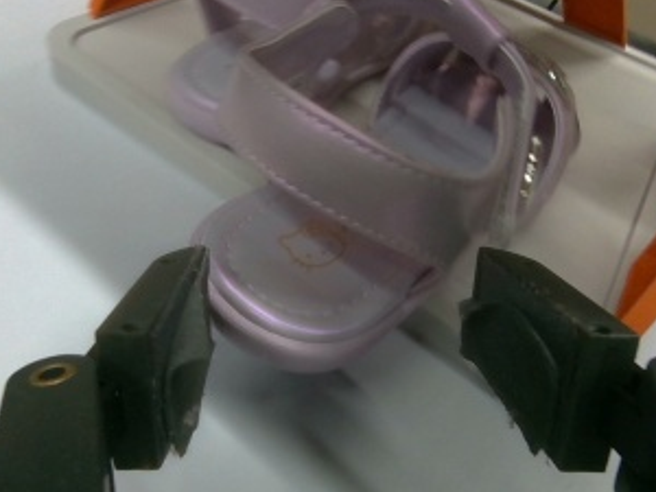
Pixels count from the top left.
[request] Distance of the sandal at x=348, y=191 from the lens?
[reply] around 10.5 cm
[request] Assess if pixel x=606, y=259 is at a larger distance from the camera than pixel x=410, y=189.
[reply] yes
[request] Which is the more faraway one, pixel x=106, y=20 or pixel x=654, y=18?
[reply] pixel x=654, y=18
